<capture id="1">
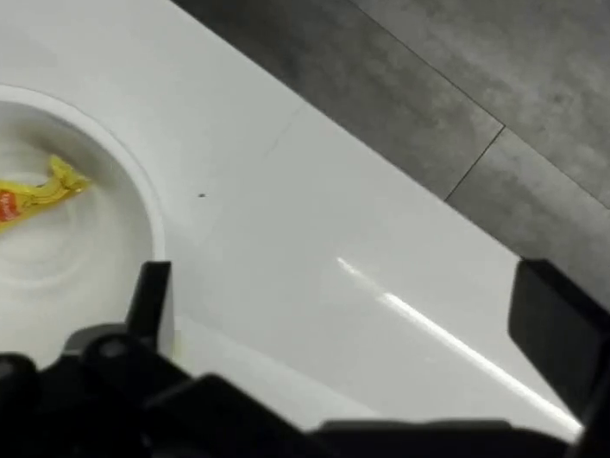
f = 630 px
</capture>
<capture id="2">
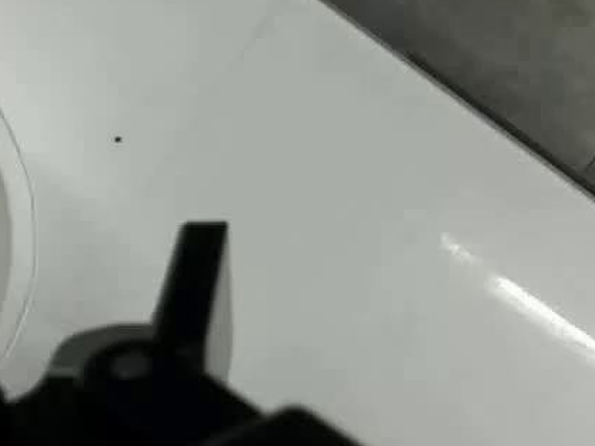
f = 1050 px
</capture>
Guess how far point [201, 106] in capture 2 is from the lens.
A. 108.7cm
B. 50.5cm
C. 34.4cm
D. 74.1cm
C. 34.4cm
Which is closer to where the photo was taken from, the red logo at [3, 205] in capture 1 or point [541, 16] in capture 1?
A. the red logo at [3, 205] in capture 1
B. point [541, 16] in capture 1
A. the red logo at [3, 205] in capture 1
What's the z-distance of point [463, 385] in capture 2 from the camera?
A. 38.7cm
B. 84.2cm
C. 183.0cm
A. 38.7cm
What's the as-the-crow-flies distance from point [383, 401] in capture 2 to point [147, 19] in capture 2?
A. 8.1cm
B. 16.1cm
B. 16.1cm
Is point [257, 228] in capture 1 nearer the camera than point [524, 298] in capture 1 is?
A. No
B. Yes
A. No
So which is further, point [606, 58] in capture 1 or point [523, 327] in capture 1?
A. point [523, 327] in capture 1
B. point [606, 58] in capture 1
B. point [606, 58] in capture 1
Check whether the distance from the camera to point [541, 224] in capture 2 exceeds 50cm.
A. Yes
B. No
B. No
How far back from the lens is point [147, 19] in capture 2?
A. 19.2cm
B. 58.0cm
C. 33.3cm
C. 33.3cm
